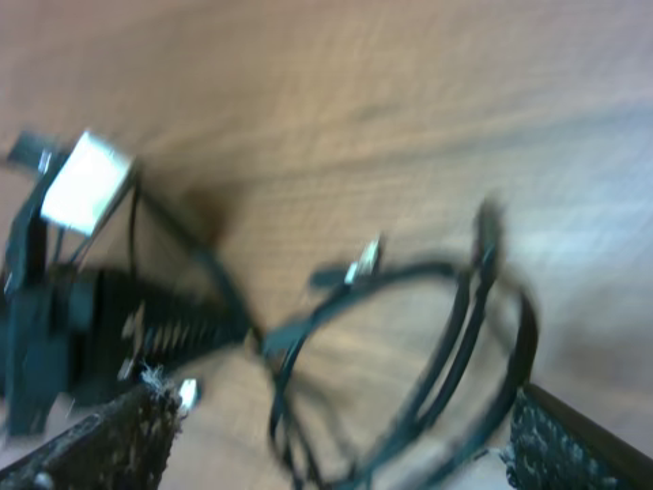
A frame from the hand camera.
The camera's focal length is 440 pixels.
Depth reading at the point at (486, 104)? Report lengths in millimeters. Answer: 195 millimeters from the camera.
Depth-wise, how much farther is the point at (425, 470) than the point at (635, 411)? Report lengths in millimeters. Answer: Around 42 millimeters deeper.
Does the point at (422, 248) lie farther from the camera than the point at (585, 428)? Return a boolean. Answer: True
